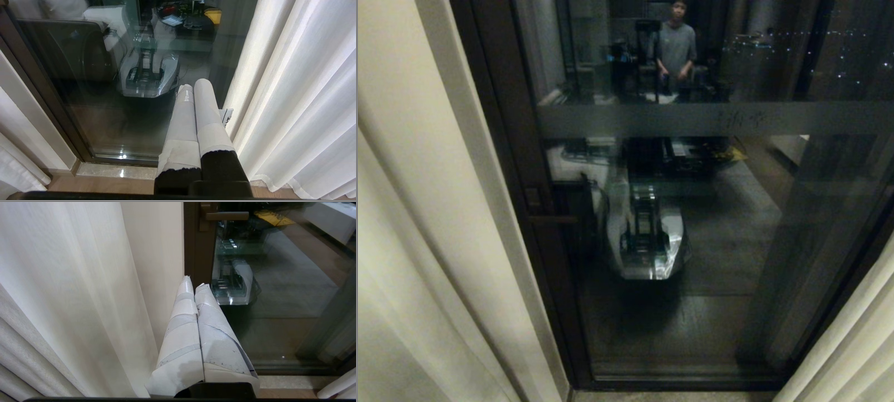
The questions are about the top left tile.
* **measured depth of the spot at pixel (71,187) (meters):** 0.986
